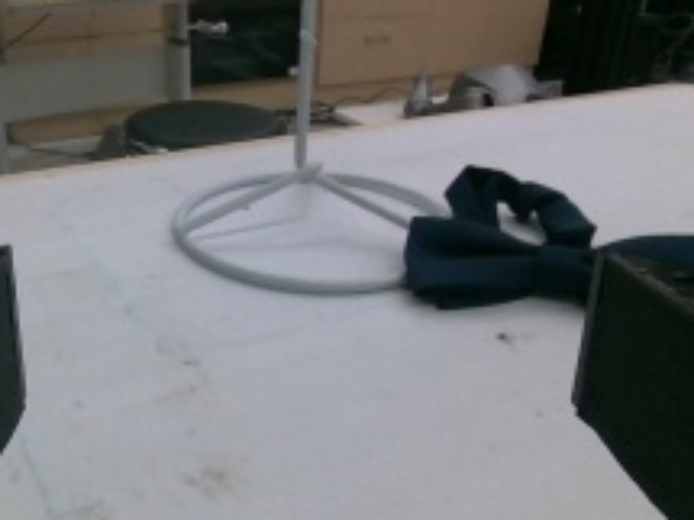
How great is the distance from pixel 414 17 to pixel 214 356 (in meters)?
3.098

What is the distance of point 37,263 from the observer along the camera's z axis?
0.289 metres

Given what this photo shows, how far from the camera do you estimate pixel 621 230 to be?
371mm

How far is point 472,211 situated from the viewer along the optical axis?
0.341 meters

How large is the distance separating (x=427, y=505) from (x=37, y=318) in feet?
0.512

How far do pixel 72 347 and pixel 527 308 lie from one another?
176 millimetres

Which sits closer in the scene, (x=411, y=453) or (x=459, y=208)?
(x=411, y=453)

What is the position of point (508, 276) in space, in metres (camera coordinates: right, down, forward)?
(0.062, 0.006, 0.291)

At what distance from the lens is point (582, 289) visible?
11.51 inches

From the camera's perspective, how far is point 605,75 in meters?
1.540

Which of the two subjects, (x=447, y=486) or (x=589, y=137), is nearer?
(x=447, y=486)

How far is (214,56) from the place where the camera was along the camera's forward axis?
2744 mm

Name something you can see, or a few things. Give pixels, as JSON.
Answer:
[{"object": "bow tie", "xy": [514, 250]}]

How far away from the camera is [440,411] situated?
0.226 m

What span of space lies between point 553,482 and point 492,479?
1.6cm

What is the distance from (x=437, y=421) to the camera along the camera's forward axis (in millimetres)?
221

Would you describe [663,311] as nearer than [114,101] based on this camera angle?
Yes

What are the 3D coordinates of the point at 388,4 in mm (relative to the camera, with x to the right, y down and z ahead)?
(166, -1078, 3016)
